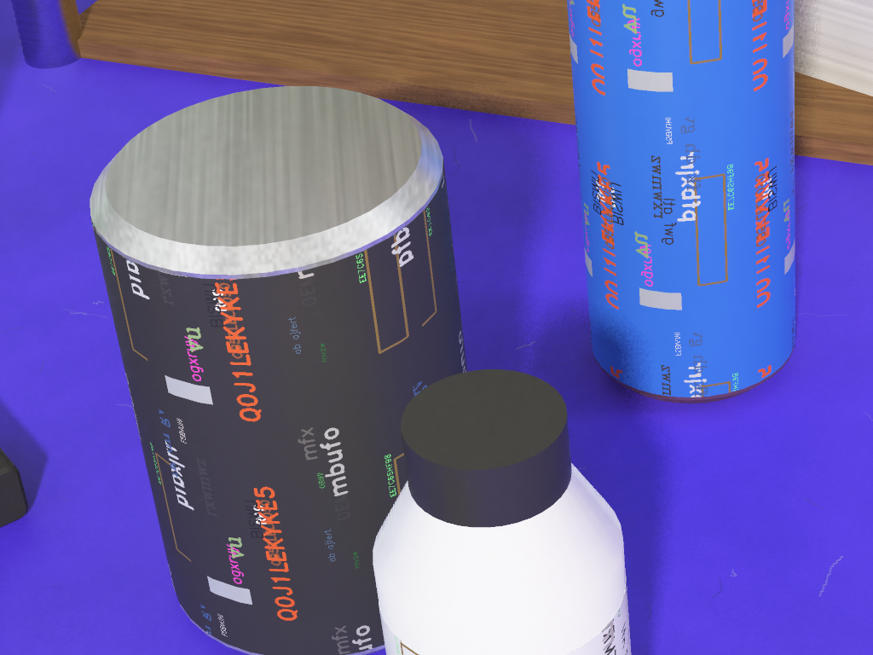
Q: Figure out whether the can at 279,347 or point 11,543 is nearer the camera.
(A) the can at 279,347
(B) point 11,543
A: A
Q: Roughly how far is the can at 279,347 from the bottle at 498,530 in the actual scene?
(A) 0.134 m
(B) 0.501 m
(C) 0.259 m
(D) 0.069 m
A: D
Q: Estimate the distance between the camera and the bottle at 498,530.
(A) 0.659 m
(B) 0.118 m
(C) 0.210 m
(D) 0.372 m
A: D
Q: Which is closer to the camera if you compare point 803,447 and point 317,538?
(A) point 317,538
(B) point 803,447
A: A
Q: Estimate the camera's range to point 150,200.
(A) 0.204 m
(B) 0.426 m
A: B
